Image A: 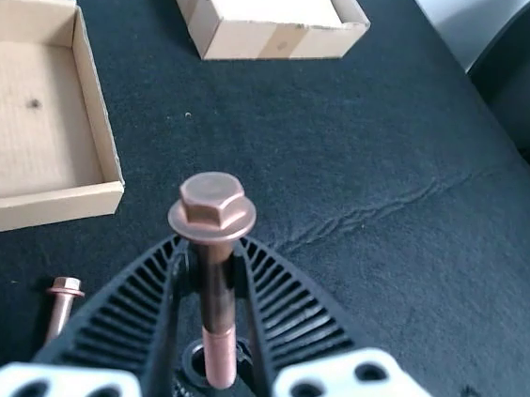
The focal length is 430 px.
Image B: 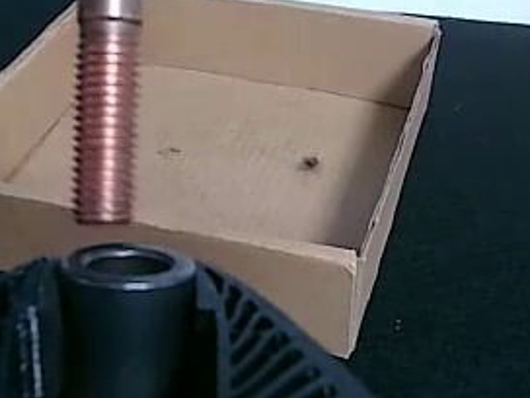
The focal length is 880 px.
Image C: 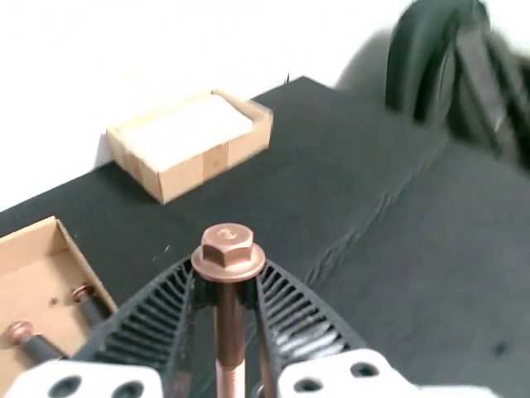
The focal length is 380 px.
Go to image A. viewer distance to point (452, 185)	47 cm
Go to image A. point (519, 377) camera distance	39 cm
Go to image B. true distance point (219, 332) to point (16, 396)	3 cm
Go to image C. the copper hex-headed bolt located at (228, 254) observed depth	11 cm
